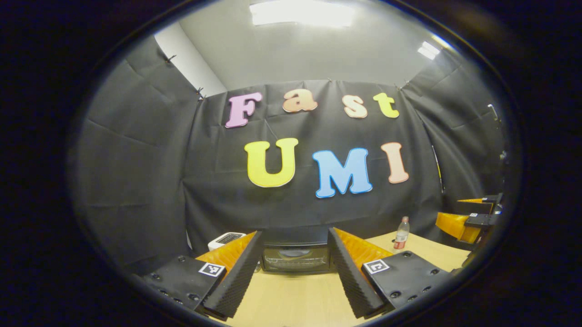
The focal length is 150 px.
[request] depth of the plastic bottle at (402, 233)
Measure in cm.
[reply] 43 cm
[request] Can you tell if the black electric oven at (296, 258) is closer to the camera than point (224, 89)?
[reply] yep
[request] Depth-wise, which is further back, point (341, 267) or point (249, 139)?
[reply] point (249, 139)
